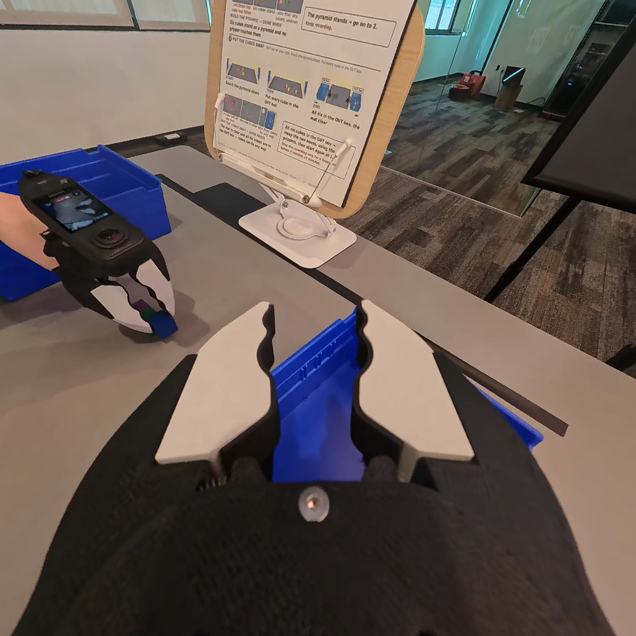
Looking at the ribbed blue plastic bin at (320, 406) and the smooth grey table at (223, 261), the camera sits closer to the ribbed blue plastic bin.
Looking at point (283, 67) and the wooden stand at (396, 86), the camera sits closer to the wooden stand at (396, 86).
Looking at point (514, 40) and point (610, 272), the camera sits closer to point (610, 272).
Looking at point (428, 205) and point (635, 373), the camera sits closer to point (635, 373).
